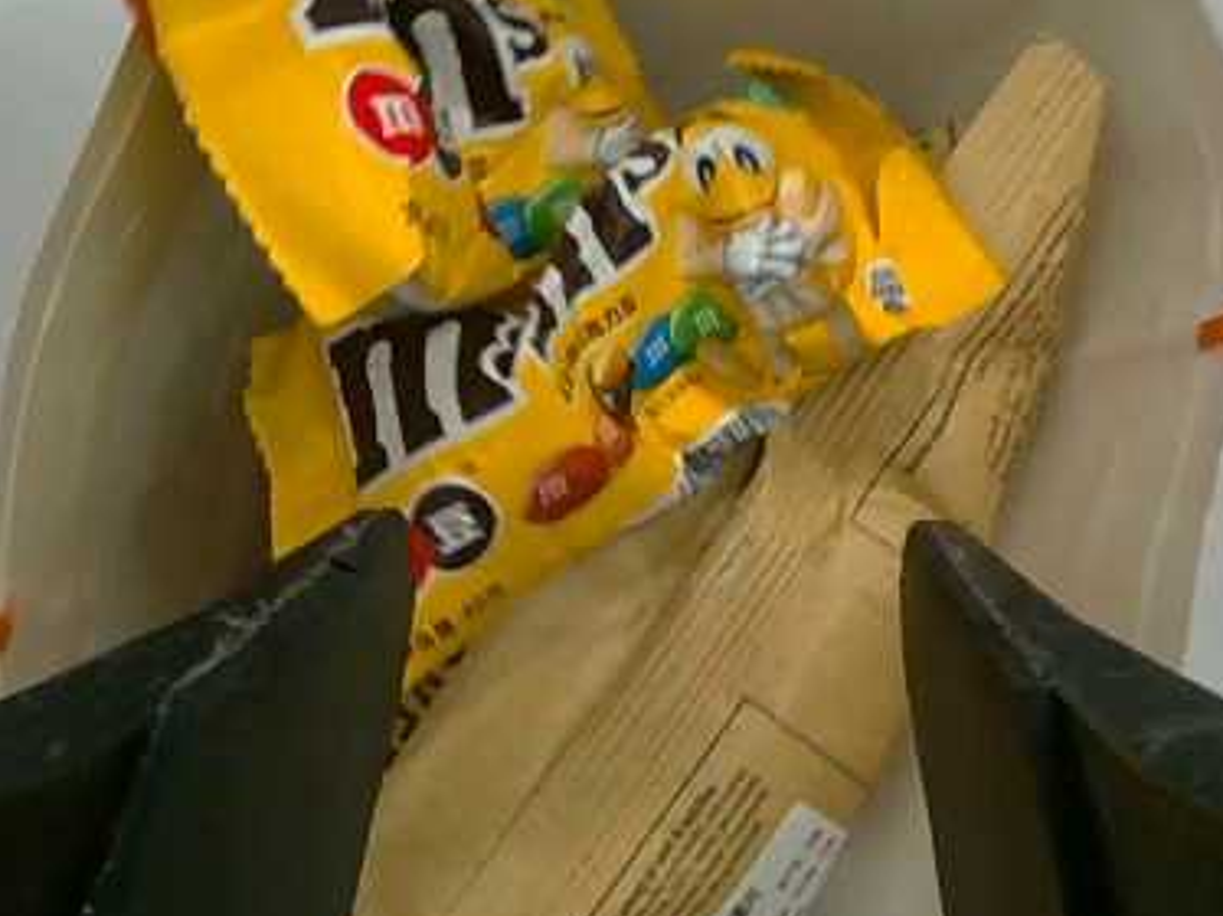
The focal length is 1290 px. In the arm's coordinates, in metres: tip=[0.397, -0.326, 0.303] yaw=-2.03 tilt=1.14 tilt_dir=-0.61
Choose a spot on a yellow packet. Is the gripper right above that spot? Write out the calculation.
Yellow packet: pixel (400, 129)
Where the gripper would land: (549, 589)
Error right in the picture ≈ -0.032 m
Error up in the picture ≈ 0.052 m
Picture right, in the arm's axes = (cos(yaw), sin(yaw)) = (cos(-2.03), sin(-2.03)) = (-0.443, -0.896)
Picture up, in the arm's axes = (-sin(yaw), cos(yaw)) = (0.896, -0.443)
Move = error right × picture right + error up × picture up = -0.032 × (-0.443, -0.896) + 0.052 × (0.896, -0.443) = (0.061, 0.006) m
New position = tip + move = (0.397, -0.326) + (0.061, 0.006) = (0.458, -0.320) m
Distance to move = √(0.061² + 0.006²) = 0.061 m
Lined up (within 0.02 m)? 0.061 ≥ 0.02, so no
